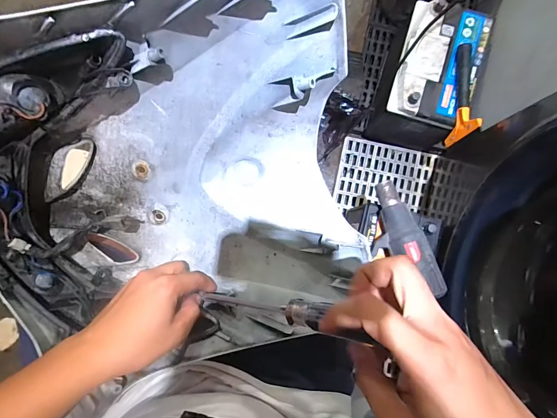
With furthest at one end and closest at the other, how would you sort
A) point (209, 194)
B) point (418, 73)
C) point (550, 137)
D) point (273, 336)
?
point (418, 73), point (550, 137), point (209, 194), point (273, 336)

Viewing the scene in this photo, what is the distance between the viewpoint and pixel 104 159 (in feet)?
1.296

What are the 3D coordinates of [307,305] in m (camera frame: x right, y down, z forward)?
(0.025, 0.084, 0.275)

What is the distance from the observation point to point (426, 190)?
2.831ft

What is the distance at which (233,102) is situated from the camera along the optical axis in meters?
0.344

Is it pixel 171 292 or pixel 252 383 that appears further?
pixel 252 383

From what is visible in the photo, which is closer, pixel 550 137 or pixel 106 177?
pixel 106 177

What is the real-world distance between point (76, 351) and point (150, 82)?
27.0 centimetres

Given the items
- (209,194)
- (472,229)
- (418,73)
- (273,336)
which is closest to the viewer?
(273,336)

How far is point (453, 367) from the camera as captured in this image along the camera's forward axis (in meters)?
0.186

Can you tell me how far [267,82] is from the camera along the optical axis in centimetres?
32.0

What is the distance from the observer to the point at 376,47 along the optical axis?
2.949 ft

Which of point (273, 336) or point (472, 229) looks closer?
point (273, 336)

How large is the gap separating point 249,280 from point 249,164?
0.145 meters

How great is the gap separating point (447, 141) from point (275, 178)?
491mm

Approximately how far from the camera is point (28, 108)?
287 millimetres

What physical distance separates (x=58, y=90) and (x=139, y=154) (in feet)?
0.335

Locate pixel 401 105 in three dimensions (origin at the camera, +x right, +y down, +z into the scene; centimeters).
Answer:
(25.8, -21.7, 68.9)

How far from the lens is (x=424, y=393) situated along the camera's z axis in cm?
18.5

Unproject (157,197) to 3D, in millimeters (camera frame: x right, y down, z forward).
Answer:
(-159, -15, 414)

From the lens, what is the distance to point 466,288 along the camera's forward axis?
564 millimetres

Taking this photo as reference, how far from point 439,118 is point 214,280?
22.84 inches

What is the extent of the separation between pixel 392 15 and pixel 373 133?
0.333 metres
